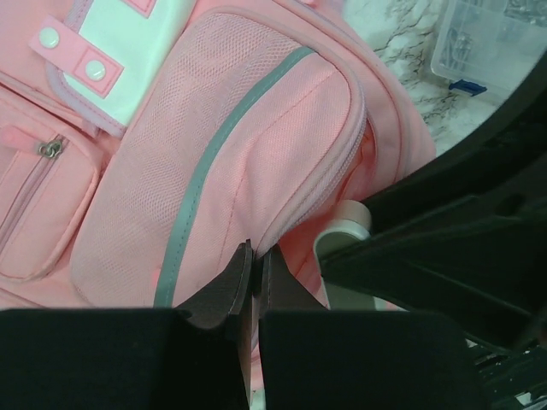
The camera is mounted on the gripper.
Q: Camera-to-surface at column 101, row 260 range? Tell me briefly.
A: Estimated at 19.4 centimetres.
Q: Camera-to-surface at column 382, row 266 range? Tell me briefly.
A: Estimated at 14.5 centimetres.
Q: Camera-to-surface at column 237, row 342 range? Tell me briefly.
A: Estimated at 7.3 centimetres.
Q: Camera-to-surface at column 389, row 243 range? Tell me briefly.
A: Estimated at 13.7 centimetres.
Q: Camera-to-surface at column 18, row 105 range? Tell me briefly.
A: Estimated at 22.1 centimetres.
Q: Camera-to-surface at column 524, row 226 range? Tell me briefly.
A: Estimated at 10.9 centimetres.
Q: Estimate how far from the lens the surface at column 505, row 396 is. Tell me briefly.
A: Close to 38.2 centimetres.
